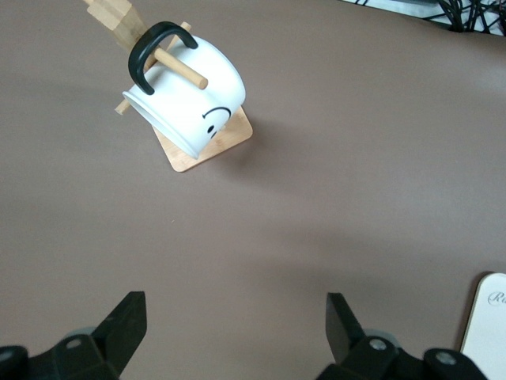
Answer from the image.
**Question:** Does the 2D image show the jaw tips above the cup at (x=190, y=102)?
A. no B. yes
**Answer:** A.

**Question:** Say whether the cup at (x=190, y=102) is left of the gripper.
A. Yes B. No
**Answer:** A.

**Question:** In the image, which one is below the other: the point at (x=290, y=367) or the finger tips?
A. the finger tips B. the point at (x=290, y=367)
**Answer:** B.

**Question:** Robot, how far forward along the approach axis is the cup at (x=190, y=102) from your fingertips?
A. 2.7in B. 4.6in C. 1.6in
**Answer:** B.

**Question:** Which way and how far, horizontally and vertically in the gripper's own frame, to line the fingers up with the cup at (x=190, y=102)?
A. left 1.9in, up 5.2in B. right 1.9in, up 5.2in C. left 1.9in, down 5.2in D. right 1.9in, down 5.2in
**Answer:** A.

